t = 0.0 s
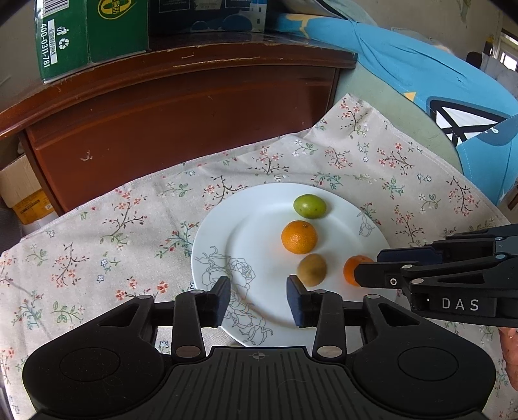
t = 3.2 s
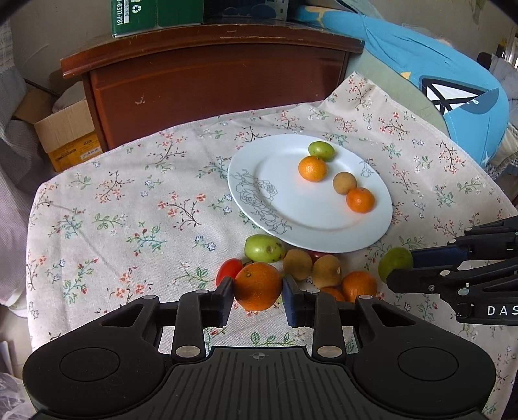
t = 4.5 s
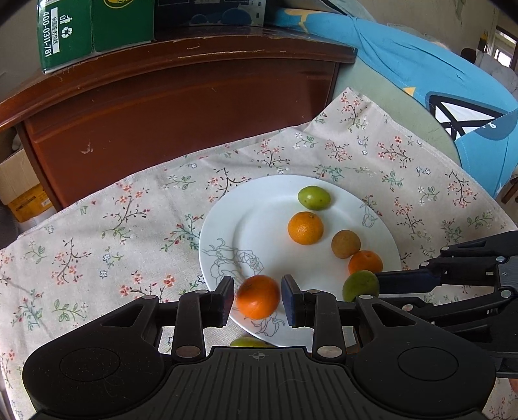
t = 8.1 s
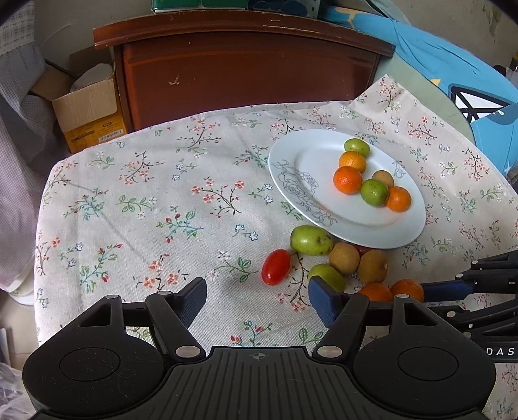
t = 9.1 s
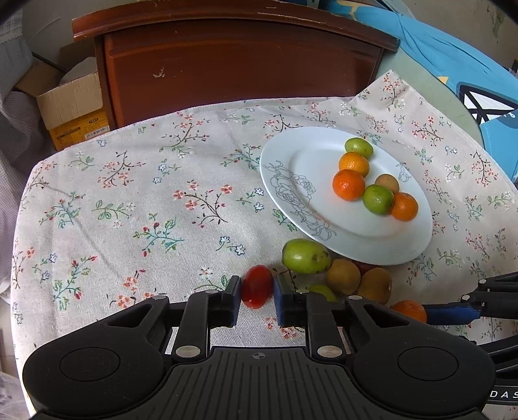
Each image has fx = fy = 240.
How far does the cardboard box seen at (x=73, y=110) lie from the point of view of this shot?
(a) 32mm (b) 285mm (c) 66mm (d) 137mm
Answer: b
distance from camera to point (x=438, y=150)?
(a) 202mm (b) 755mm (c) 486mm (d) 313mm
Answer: d
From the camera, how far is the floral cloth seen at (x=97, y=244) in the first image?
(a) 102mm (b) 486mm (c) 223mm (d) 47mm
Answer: c
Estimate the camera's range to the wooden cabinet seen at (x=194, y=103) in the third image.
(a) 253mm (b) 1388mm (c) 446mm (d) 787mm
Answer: a
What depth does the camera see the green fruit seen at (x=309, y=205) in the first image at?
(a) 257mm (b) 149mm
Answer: a
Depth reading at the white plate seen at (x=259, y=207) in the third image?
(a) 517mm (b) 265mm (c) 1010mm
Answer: b
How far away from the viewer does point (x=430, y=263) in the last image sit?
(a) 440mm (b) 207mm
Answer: b
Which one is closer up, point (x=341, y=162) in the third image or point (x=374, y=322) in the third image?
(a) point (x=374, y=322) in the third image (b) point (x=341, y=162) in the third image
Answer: a
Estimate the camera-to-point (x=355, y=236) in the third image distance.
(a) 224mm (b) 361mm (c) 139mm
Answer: a
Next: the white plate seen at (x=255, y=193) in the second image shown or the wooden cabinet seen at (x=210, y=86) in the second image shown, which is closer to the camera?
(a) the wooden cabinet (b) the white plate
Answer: b
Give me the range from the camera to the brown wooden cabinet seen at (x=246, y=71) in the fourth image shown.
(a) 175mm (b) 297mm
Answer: b
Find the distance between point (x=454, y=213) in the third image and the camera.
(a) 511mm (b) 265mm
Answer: b
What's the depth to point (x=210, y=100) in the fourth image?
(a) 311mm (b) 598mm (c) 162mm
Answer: a
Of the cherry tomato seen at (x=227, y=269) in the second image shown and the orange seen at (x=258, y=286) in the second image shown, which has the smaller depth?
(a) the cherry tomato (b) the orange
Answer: b
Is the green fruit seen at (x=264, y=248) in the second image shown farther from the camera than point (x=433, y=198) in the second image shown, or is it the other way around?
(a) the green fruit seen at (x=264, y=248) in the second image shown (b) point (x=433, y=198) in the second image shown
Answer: b
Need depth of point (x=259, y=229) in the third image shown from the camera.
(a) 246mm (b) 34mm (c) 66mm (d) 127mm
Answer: a
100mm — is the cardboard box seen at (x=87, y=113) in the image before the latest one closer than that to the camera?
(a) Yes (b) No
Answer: b
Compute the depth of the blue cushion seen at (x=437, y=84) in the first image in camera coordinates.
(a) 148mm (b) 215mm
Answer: b
